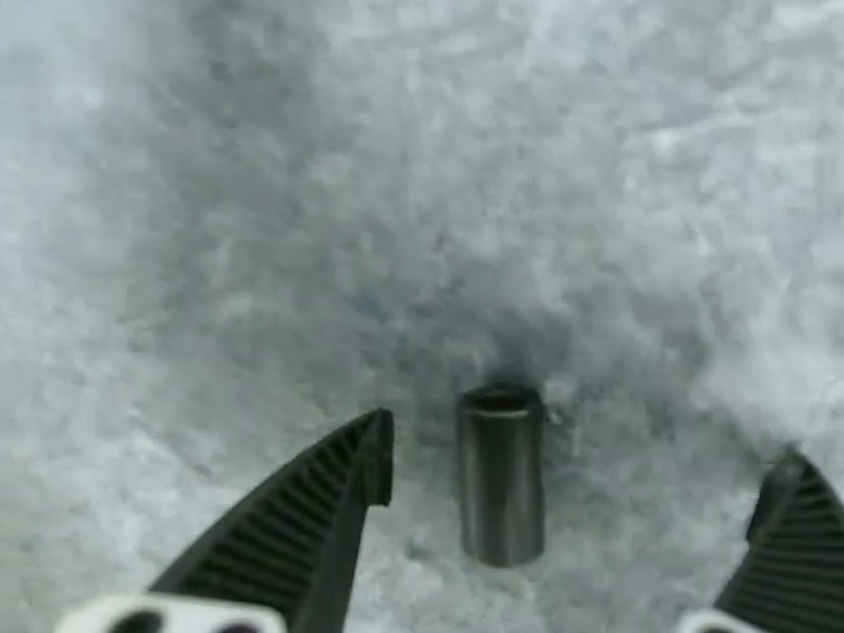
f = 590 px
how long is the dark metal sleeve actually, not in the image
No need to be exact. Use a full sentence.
From one end to the other, the dark metal sleeve is roughly 4 centimetres.
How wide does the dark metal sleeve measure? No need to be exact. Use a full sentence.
The real width of the dark metal sleeve is roughly 2 centimetres.
